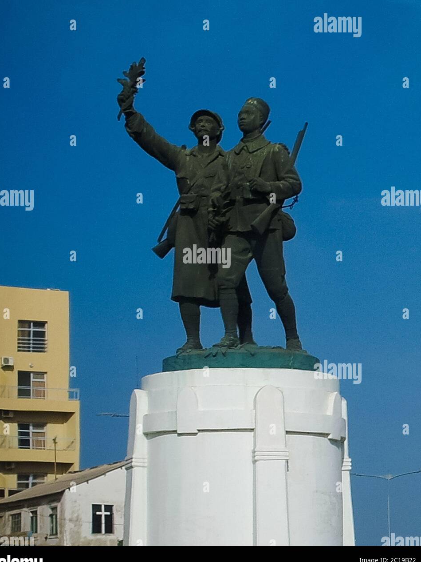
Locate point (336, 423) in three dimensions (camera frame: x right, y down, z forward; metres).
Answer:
(1.80, 2.03, 20.32)

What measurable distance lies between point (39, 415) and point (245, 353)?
99.3ft

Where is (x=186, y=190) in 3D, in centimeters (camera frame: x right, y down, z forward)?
(-36, -134, 2115)

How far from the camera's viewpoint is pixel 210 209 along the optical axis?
20.5 m

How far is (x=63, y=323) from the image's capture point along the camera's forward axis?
50804 mm

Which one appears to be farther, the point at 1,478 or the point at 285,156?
the point at 1,478

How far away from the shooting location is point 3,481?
47470 millimetres

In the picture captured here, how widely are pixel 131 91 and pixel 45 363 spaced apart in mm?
31055

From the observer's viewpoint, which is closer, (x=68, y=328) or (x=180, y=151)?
(x=180, y=151)

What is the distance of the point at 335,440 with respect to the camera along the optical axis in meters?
20.3

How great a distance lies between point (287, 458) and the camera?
19.5 meters

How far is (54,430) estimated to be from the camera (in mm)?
49657

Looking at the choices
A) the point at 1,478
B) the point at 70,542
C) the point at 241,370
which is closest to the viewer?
the point at 241,370

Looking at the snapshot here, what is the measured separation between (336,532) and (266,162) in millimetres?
5396

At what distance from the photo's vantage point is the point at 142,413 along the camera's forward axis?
2067 centimetres

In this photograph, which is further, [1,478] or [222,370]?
[1,478]

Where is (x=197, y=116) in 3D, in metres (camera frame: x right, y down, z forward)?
(-0.20, -2.46, 21.32)

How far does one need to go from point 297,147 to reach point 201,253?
2.11 metres

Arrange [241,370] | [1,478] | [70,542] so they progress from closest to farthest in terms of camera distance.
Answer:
[241,370] < [70,542] < [1,478]

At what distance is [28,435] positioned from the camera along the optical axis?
4950cm

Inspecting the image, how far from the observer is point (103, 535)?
124ft

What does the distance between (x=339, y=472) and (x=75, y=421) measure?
30.0 meters

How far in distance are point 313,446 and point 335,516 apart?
106 centimetres
